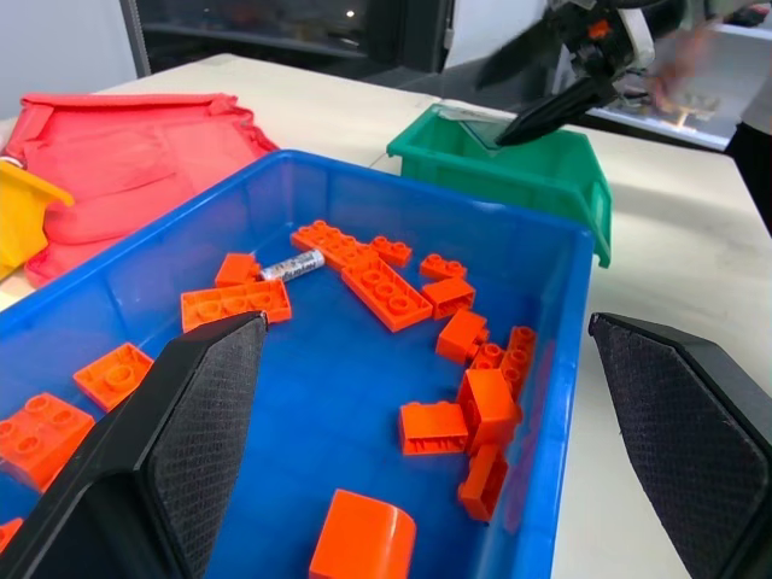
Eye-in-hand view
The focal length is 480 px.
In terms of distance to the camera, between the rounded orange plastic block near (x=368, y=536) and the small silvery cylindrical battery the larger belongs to the small silvery cylindrical battery.
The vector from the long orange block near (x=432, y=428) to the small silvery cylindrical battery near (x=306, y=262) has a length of 6 in.
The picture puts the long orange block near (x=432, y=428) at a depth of 9 in.
